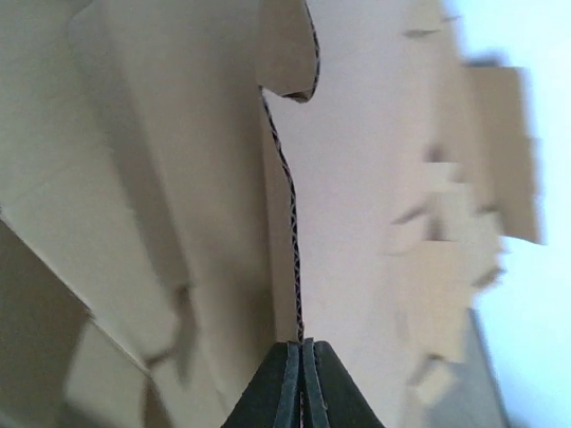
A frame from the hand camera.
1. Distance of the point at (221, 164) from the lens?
around 205 mm
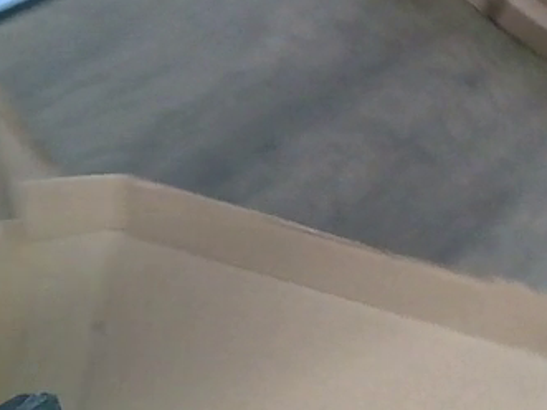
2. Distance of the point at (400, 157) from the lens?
around 499 mm
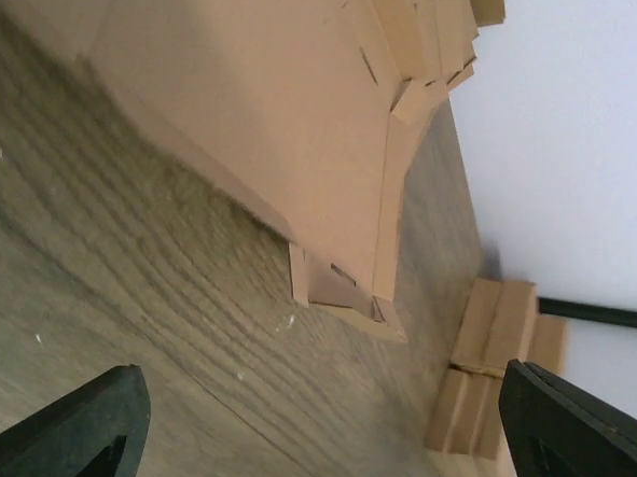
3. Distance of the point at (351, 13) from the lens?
around 357 mm
